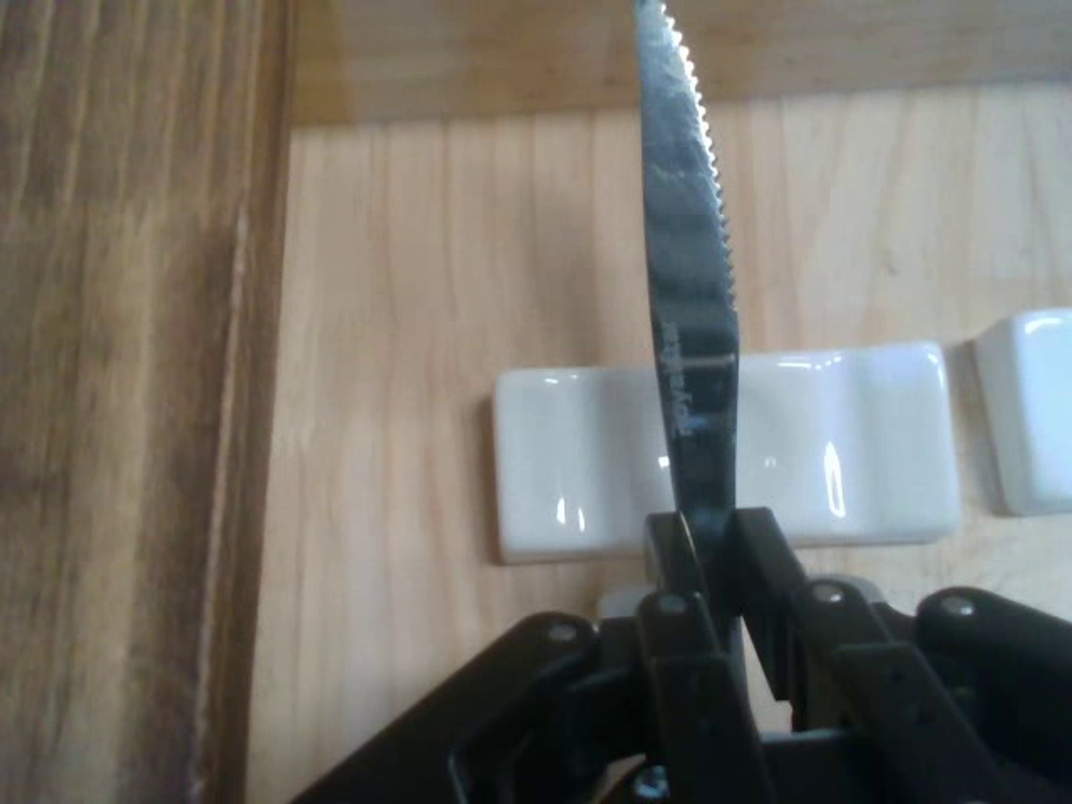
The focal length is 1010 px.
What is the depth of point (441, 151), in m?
0.28
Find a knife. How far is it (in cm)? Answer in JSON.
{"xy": [690, 272], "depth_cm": 17.4}
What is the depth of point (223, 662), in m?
0.14
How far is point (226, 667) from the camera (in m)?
0.14
